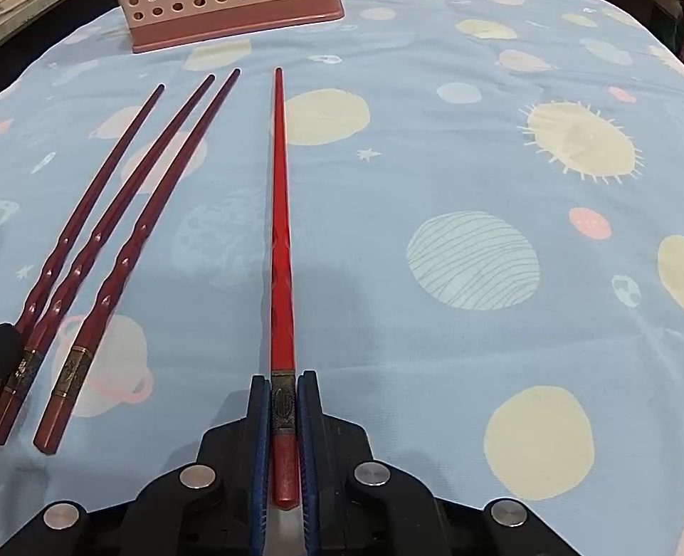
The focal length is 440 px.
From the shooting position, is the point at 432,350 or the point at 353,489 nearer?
the point at 353,489

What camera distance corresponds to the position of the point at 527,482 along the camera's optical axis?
10.6 cm

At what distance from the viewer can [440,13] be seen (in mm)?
310

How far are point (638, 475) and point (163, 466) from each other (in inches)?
5.66

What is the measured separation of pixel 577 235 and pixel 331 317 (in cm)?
10.3

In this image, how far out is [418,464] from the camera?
0.112 meters

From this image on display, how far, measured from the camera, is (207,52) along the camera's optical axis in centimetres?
27.7

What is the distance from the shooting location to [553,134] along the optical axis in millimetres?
198

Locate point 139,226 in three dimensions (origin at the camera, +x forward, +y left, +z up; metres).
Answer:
(0.173, 0.086, 0.023)

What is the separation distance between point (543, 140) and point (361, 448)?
0.581 feet

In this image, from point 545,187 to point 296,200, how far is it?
0.108 m

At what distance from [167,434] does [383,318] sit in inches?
3.05

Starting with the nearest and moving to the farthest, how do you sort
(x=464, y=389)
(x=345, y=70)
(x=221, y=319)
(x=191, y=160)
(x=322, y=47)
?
(x=464, y=389), (x=221, y=319), (x=191, y=160), (x=345, y=70), (x=322, y=47)

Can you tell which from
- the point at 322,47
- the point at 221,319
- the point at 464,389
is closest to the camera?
the point at 464,389

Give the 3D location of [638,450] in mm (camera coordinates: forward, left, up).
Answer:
(106, -93, -51)

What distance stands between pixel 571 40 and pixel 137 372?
36.7cm

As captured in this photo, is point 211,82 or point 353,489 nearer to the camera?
point 353,489

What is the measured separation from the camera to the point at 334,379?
130 millimetres

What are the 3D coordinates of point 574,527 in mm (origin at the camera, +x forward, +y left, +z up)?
(95, -67, -68)

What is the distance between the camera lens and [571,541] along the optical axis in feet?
0.306

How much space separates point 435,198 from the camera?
6.86 inches

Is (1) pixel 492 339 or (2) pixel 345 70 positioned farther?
(2) pixel 345 70

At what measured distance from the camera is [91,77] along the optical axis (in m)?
0.295
